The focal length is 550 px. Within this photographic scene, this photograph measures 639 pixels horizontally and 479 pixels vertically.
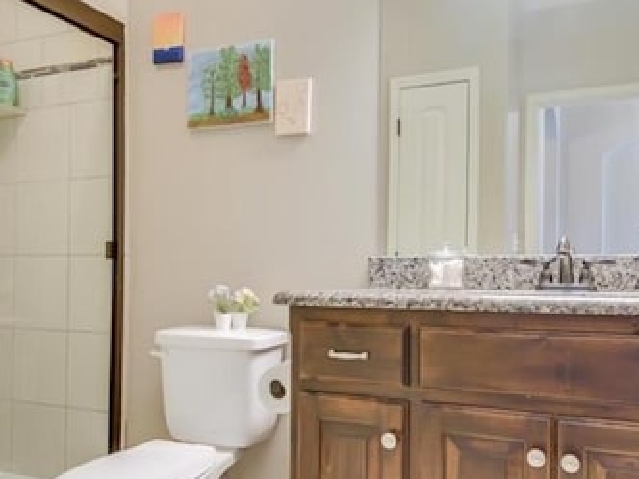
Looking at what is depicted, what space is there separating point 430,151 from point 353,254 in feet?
1.33

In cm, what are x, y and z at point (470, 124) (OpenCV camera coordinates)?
(47, -35, 166)

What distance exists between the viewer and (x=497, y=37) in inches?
65.4

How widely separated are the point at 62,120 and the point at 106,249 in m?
0.56

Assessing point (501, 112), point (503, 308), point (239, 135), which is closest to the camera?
point (503, 308)

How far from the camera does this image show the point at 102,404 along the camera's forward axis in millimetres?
2190

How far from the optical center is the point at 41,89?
239 centimetres

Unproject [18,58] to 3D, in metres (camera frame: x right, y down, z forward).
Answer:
(-1.14, -0.69, 2.36)

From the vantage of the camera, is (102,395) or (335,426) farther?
(102,395)

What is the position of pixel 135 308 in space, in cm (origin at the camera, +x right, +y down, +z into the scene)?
(-68, 27, 216)

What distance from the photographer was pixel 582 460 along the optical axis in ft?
3.02

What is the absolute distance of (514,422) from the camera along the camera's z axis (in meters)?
0.99

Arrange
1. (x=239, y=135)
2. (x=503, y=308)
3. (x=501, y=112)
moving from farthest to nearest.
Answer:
(x=239, y=135)
(x=501, y=112)
(x=503, y=308)

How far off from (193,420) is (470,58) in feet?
4.59

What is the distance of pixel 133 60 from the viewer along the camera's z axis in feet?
7.38

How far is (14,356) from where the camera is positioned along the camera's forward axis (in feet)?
7.62

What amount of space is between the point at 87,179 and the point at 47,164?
22 cm

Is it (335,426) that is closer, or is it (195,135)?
(335,426)

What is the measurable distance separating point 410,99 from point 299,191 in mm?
470

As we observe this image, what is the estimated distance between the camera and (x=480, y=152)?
1.63 metres

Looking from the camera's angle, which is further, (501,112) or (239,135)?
(239,135)

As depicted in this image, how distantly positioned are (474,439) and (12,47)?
7.37 ft

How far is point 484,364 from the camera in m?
1.03
